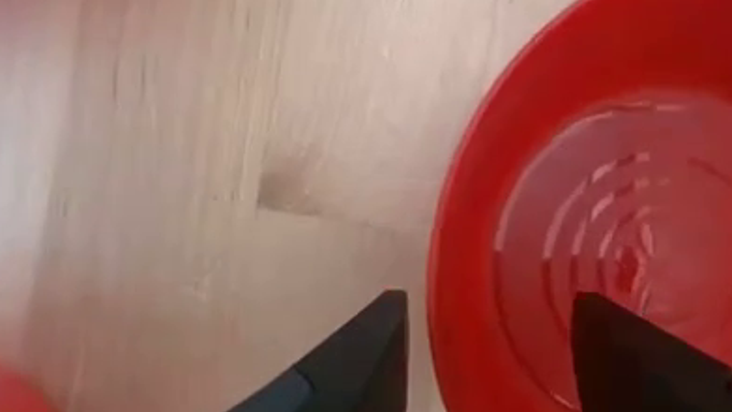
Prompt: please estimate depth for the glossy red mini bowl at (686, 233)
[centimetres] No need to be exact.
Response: 14 cm

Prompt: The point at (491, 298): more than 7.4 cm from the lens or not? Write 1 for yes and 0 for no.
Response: 1

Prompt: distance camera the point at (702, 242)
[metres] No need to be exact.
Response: 0.14 m

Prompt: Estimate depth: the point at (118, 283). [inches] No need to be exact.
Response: 6 in

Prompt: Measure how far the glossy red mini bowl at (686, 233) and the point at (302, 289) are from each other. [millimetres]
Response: 94 mm

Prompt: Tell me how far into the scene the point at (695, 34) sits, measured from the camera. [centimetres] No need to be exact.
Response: 12 cm

